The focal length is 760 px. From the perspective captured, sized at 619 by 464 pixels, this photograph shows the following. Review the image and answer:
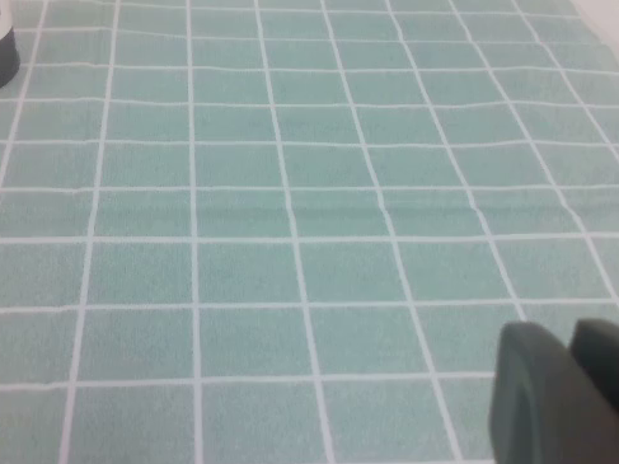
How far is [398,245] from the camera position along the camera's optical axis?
0.377 meters

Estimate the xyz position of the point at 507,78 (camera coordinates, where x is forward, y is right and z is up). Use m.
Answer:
(0.507, 0.128, 0.100)

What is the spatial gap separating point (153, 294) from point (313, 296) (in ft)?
0.235

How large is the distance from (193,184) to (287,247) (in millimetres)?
64

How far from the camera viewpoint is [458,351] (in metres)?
0.334

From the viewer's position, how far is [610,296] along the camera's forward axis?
370mm

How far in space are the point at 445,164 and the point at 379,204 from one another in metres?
0.055

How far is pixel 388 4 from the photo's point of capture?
1.840ft

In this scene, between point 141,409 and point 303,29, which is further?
point 303,29

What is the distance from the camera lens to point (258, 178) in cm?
40.1

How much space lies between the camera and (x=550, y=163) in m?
0.443

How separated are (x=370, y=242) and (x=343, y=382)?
3.38 inches

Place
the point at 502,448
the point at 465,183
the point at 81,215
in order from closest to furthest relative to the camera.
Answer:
the point at 502,448
the point at 81,215
the point at 465,183

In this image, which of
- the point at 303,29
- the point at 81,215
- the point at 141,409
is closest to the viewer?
the point at 141,409

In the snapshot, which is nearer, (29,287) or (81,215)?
(29,287)

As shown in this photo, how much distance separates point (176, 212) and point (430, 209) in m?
0.131

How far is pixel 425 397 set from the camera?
31.5 cm

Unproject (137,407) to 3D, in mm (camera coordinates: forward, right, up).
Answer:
(292, -66, -68)

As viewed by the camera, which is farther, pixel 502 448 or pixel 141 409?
pixel 141 409

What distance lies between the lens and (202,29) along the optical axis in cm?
50.5

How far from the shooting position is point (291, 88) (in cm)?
46.7

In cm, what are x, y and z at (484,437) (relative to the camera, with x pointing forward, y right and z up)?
(30.5, 6.8, -8.0)
